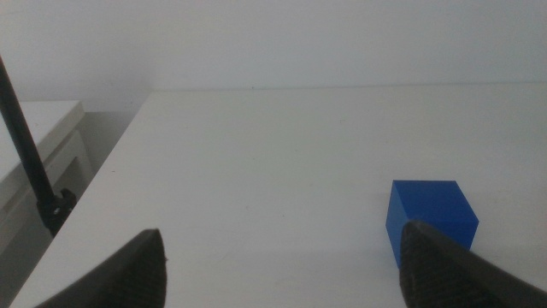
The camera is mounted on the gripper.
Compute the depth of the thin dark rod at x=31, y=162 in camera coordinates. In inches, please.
16.8

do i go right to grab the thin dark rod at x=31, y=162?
no

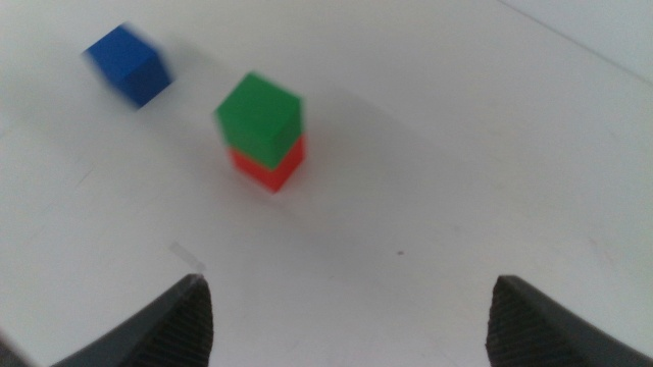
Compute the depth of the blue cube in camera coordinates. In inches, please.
17.0

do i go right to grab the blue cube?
no

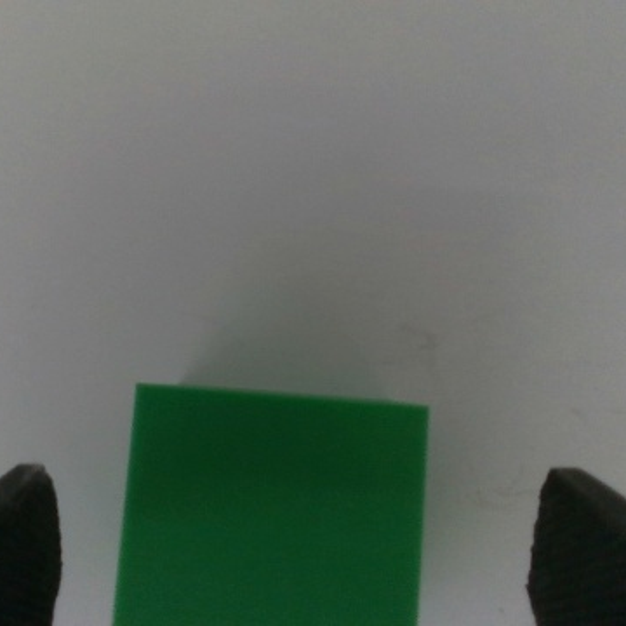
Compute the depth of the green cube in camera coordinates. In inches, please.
5.6

